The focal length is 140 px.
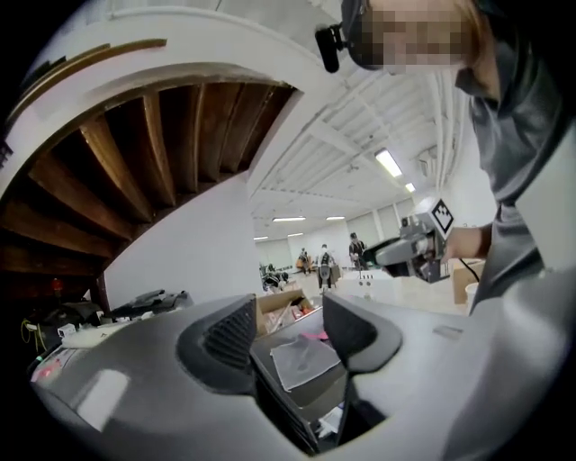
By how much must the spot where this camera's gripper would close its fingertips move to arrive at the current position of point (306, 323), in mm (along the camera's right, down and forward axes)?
(90, 497, 588)

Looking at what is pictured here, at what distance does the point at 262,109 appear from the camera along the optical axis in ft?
2.770

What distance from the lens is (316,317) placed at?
75.5cm

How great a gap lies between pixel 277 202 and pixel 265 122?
2141 mm

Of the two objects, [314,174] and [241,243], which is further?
[314,174]

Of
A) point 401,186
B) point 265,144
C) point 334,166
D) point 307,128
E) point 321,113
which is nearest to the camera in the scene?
point 321,113

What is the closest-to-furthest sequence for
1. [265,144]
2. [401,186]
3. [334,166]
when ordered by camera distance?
1. [265,144]
2. [334,166]
3. [401,186]

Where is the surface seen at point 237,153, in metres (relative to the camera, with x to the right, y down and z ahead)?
(-0.552, -0.804, 1.268)

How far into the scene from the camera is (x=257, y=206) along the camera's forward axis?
322.8cm

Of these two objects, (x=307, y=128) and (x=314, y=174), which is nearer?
(x=307, y=128)

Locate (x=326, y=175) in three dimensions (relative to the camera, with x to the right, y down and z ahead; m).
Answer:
(0.698, -1.044, 2.438)

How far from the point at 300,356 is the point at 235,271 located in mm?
1149

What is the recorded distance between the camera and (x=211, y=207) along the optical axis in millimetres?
1387

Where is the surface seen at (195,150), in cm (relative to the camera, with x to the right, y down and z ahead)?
(-66.5, -56.0, 76.9)

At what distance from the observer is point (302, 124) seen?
41.62 inches

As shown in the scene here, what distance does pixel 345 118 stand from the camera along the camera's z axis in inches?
49.26

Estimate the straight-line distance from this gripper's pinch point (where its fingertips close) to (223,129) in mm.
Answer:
1168

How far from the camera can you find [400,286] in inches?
102.48

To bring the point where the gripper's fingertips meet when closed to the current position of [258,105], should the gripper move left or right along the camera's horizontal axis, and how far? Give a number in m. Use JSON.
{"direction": "left", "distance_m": 0.244}

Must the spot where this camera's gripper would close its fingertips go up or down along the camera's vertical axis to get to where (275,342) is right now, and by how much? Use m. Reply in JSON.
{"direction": "down", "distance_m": 0.506}

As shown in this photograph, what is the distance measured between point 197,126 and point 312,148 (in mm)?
1482

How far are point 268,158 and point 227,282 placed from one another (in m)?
1.432

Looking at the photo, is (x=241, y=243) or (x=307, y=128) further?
(x=241, y=243)

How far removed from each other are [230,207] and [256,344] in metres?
1.393

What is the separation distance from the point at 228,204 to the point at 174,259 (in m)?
0.830

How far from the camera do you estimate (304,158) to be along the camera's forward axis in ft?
6.171

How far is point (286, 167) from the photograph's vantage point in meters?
2.023
